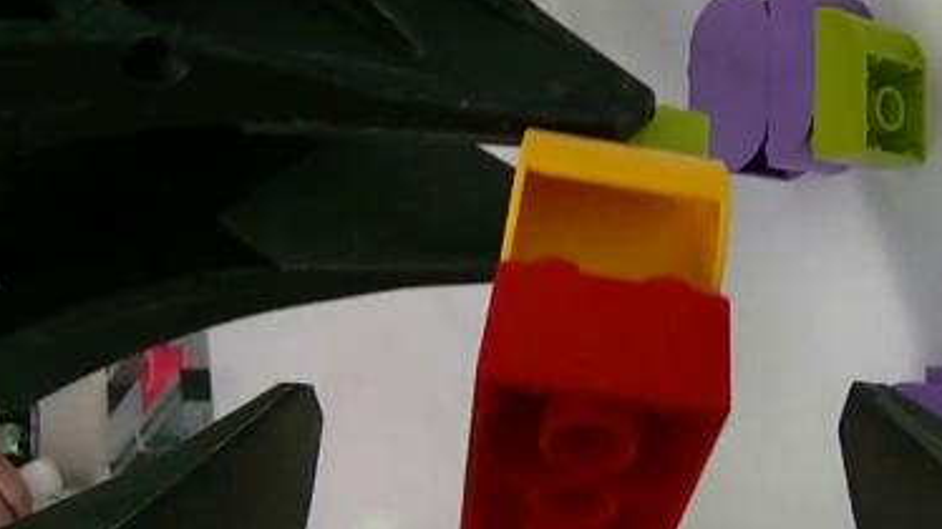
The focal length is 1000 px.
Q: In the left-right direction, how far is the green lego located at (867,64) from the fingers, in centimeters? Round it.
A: 8 centimetres to the right
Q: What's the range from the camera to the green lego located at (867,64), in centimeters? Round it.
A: 30 centimetres
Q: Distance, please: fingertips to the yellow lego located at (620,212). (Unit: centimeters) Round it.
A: 3 centimetres
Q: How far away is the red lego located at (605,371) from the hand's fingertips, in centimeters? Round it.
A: 3 centimetres
